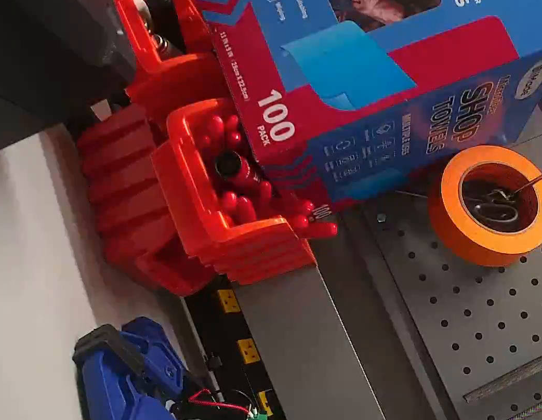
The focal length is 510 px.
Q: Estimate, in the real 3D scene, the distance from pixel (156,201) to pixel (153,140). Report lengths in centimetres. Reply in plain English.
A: The distance separating pixel (156,201) and pixel (153,140) is roughly 5.8 cm.
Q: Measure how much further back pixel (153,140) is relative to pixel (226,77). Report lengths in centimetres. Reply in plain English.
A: Pixel (153,140) is more remote from the camera than pixel (226,77) by 8.3 cm.
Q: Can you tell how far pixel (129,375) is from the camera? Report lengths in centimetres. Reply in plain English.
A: Pixel (129,375) appears at a camera distance of 32.0 cm.
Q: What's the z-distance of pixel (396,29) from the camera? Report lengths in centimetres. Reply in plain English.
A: From the viewpoint of this photo, pixel (396,29) is 35.6 cm away.
